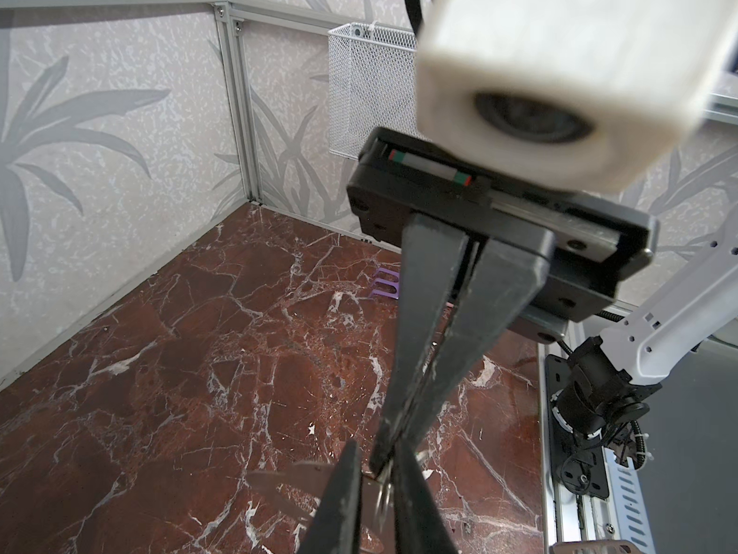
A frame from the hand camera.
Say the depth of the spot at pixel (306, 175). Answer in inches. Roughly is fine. 31 in
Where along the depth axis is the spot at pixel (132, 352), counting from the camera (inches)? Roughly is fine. 19 in
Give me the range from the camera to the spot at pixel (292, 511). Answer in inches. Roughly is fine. 14 in
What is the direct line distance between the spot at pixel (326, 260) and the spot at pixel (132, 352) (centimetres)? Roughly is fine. 36 cm
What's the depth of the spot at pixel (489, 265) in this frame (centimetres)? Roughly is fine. 10 cm
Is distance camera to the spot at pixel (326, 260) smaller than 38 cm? Nope
